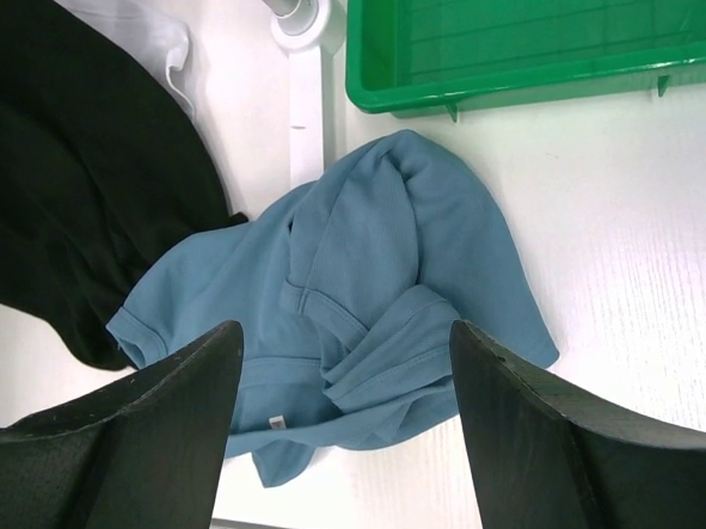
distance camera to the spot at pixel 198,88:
43 centimetres.
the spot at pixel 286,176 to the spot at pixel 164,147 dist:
11 centimetres.
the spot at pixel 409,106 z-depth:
29 centimetres.
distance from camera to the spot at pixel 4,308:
51 centimetres.
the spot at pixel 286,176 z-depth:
39 centimetres.
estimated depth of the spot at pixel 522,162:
32 centimetres.
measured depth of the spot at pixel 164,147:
40 centimetres.
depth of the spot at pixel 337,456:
35 centimetres.
